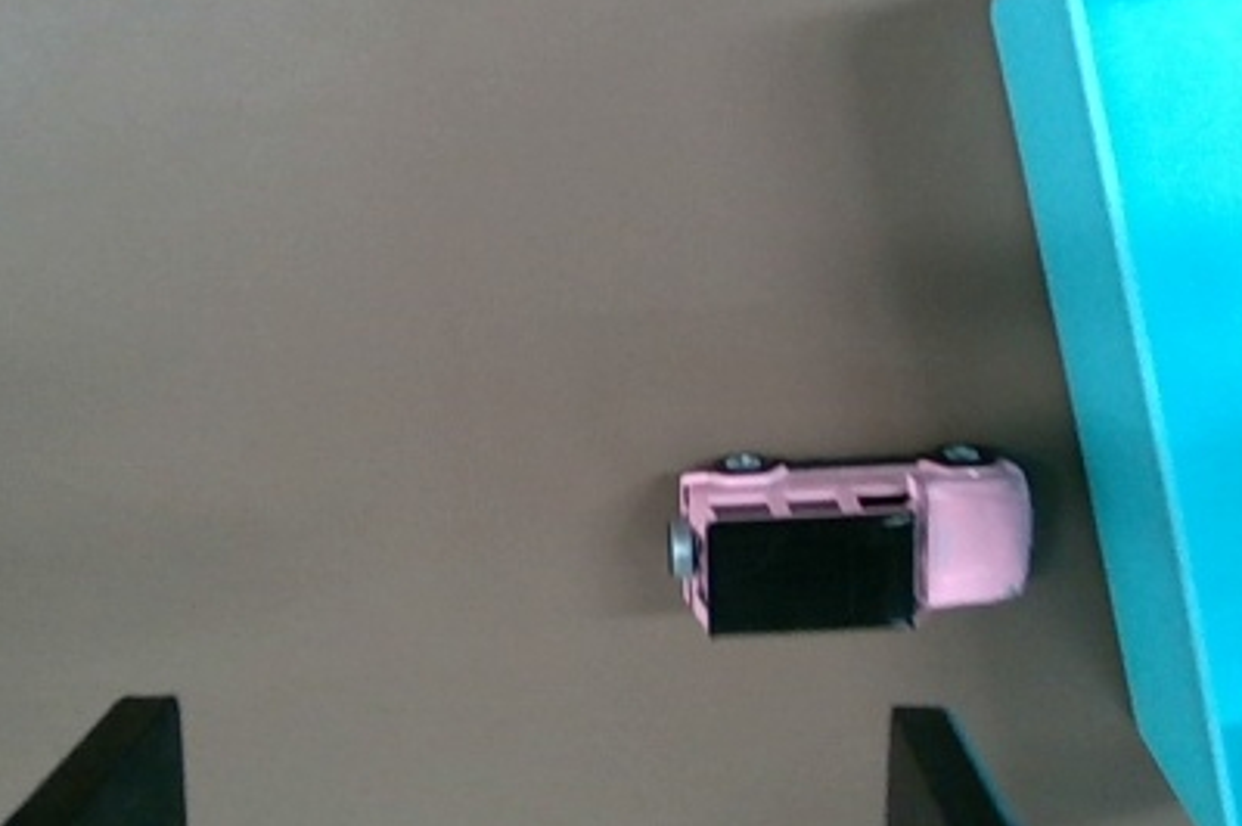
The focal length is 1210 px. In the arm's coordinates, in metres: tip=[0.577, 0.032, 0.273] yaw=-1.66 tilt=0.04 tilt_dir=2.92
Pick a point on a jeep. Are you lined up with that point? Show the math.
Jeep: at (852, 541)
Where the gripper would land: (592, 336)
Offset right in the picture: about 0.087 m
Offset up in the picture: about -0.063 m
Picture right, in the arm's axes = (cos(yaw), sin(yaw)) = (cos(-1.66), sin(-1.66)) = (-0.089, -0.996)
Picture up, in the arm's axes = (-sin(yaw), cos(yaw)) = (0.996, -0.089)
Move = offset right * picture right + offset up * picture up = 0.087 * (-0.089, -0.996) + (-0.063) * (0.996, -0.089) = (-0.070, -0.081) m
New position = tip + move = (0.577, 0.032) + (-0.070, -0.081) = (0.507, -0.049) m
Length of the move = sqrt((-0.070)^2 + (-0.081)^2) = 0.107 m
Lined up (within 0.02 m)? 0.107 >= 0.02, so no
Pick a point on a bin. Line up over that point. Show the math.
Bin: at (1116, 318)
Where the gripper would land: (592, 336)
Offset right in the picture: about 0.159 m
Offset up in the picture: about 0.018 m
Picture right, in the arm's axes = (cos(yaw), sin(yaw)) = (cos(-1.66), sin(-1.66)) = (-0.089, -0.996)
Picture up, in the arm's axes = (-sin(yaw), cos(yaw)) = (0.996, -0.089)
Move = offset right * picture right + offset up * picture up = 0.159 * (-0.089, -0.996) + 0.018 * (0.996, -0.089) = (0.004, -0.160) m
New position = tip + move = (0.577, 0.032) + (0.004, -0.160) = (0.581, -0.128) m
Length of the move = sqrt(0.004^2 + (-0.160)^2) = 0.160 m
Lined up before the move (within 0.02 m)? 0.160 >= 0.02, so no
